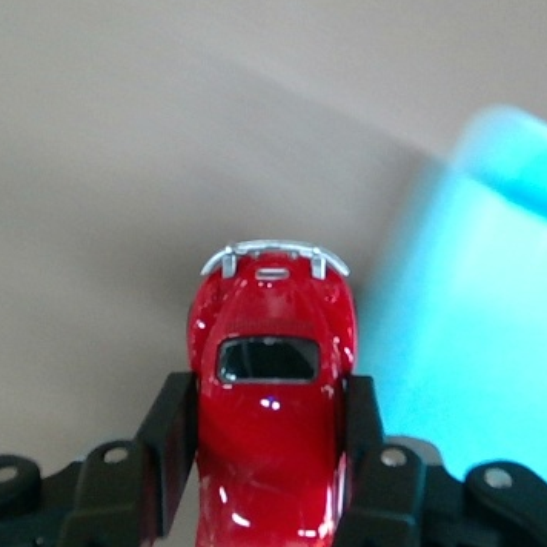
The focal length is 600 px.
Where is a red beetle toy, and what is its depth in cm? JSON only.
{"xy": [272, 318], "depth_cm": 15.1}
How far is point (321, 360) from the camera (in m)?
0.14
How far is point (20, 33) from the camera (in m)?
0.28
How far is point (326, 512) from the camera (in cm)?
14.2
